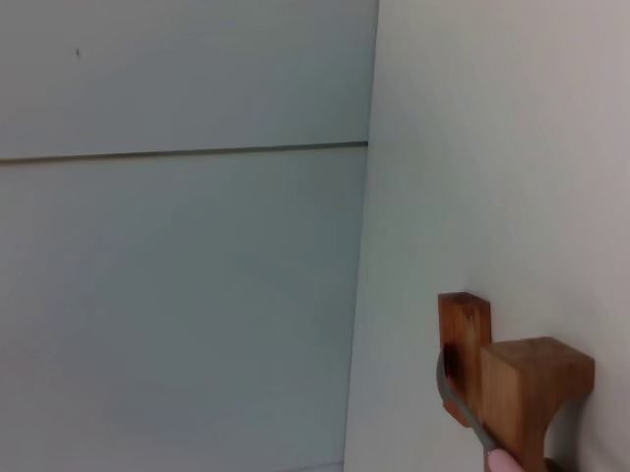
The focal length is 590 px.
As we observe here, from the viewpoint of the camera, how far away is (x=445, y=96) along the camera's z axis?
13.13 inches

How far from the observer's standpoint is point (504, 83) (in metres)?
0.267

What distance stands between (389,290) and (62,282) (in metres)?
0.274

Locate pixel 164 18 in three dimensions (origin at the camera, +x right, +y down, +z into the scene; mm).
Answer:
(-110, -154, 423)

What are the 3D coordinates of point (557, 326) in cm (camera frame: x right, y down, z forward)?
(9.3, 3.5, 23.7)

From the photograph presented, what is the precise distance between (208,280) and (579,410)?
36.8 cm

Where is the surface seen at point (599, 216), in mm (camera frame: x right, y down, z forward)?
(96, -7, 207)

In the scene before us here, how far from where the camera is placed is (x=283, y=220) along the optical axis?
523 mm

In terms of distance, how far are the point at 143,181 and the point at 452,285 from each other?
267 mm

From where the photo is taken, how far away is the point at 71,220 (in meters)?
0.481

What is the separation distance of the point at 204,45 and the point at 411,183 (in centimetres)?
18.3

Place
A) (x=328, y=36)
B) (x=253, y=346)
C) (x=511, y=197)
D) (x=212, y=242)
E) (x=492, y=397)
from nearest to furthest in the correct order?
1. (x=492, y=397)
2. (x=511, y=197)
3. (x=328, y=36)
4. (x=212, y=242)
5. (x=253, y=346)

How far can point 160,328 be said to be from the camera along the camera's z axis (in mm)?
551

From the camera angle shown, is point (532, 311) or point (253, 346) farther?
point (253, 346)

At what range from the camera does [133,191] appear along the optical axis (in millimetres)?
481

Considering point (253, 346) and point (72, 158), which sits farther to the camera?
point (253, 346)

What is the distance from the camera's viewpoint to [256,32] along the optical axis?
441 millimetres

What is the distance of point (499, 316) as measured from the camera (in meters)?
0.286

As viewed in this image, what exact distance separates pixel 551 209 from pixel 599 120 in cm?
4.3

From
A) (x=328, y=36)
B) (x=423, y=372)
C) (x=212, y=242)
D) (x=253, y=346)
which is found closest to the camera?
(x=423, y=372)

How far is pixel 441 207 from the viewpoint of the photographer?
0.350 metres

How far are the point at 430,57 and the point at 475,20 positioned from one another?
0.204ft

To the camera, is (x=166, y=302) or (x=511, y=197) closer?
(x=511, y=197)
